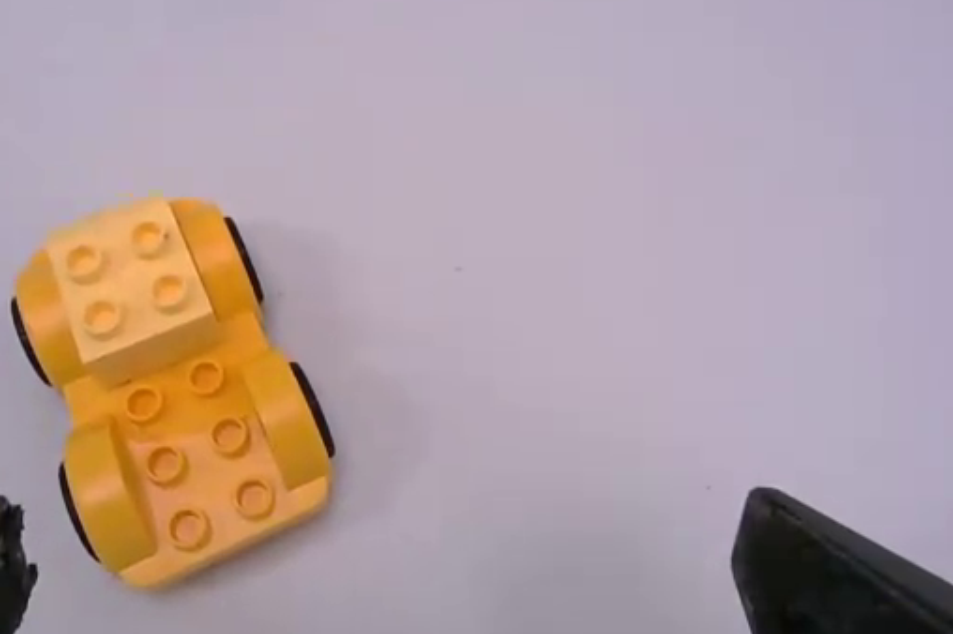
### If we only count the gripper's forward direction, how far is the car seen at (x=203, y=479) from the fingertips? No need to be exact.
6 cm.

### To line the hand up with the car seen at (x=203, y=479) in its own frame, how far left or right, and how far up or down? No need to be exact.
4 cm to the left / 5 cm down.

